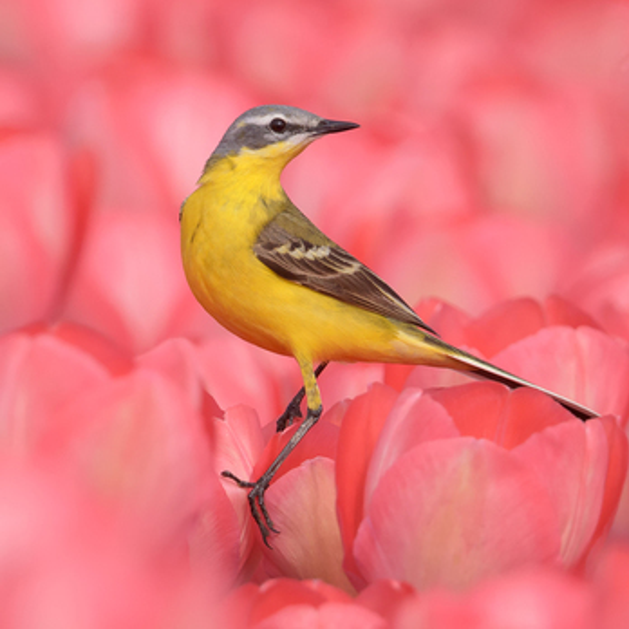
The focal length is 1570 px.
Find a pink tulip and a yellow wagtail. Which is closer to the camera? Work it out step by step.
Pink tulip: at (470, 483), depth ≈ 38.7 cm
Yellow wagtail: at (299, 275), depth ≈ 53.6 cm
Compare the depths: 38.7 < 53.6
Answer: pink tulip
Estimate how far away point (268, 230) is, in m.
0.54
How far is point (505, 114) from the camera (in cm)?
71.0
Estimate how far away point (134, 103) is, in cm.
62.7
